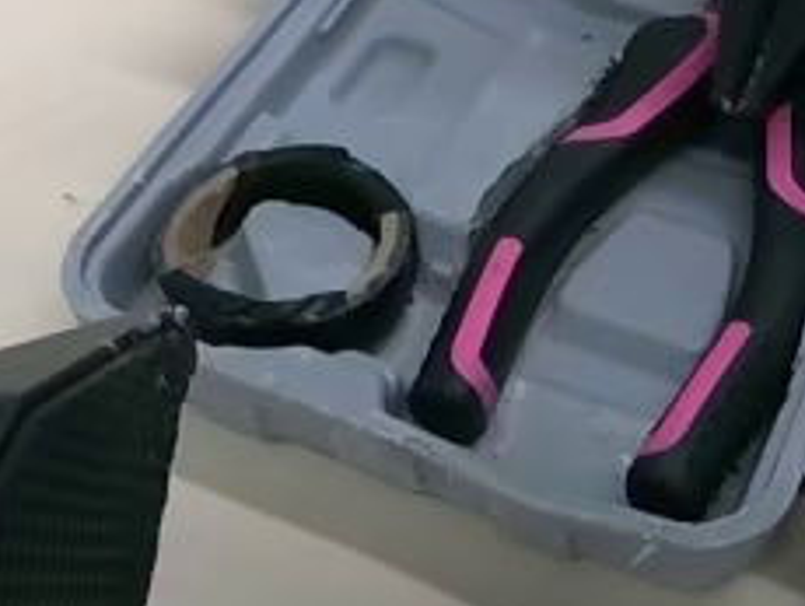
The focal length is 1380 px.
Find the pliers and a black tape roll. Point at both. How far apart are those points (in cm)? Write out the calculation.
Pliers: at (649, 110), depth ≈ 24.3 cm
Black tape roll: at (323, 180), depth ≈ 23.4 cm
Gap across the image ≈ 5.7 cm
Depth gap = 24.3 - 23.4 = 0.9 cm
Total distance = √(gap across the image² + depth gap²) = √(5.7² + 0.9²) = 5.8 cm
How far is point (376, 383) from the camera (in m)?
0.205
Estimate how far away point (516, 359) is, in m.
0.219
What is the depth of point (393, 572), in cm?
20.4
